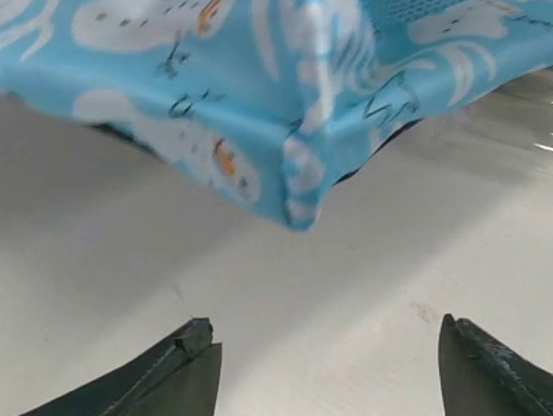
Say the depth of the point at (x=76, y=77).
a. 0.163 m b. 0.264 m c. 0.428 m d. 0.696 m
a
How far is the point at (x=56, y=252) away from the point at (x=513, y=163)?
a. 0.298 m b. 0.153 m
a
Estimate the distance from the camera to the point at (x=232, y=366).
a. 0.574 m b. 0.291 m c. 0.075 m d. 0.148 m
b
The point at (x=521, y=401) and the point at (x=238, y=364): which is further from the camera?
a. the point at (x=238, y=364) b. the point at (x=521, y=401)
a
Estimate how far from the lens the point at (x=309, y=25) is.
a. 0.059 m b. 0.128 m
b
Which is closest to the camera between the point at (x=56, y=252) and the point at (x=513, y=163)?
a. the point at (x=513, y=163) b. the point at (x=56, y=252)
b
